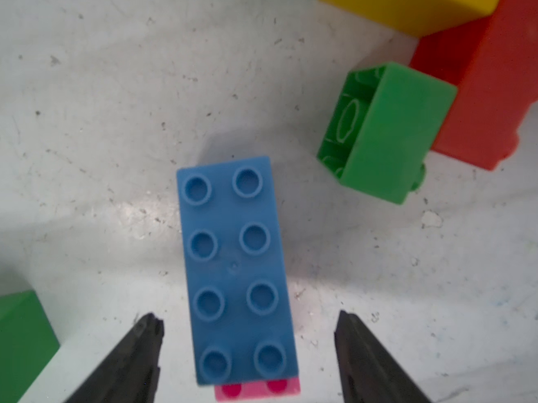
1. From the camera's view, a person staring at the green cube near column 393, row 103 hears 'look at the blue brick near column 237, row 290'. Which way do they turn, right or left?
left
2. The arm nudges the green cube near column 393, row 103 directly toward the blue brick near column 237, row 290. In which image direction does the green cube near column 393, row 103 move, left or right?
left
